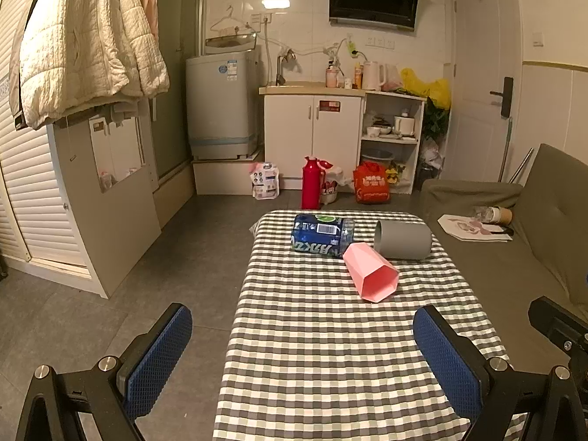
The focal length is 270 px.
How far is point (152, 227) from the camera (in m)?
1.415
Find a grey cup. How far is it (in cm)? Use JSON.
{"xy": [402, 239], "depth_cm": 46.0}
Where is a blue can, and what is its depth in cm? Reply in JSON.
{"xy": [322, 236], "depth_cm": 47.4}
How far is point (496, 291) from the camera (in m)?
0.680
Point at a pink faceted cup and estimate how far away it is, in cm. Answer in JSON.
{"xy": [371, 276], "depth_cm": 40.0}
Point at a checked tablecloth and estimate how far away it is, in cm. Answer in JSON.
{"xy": [334, 368], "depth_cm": 29.9}
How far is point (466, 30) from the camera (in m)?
1.352
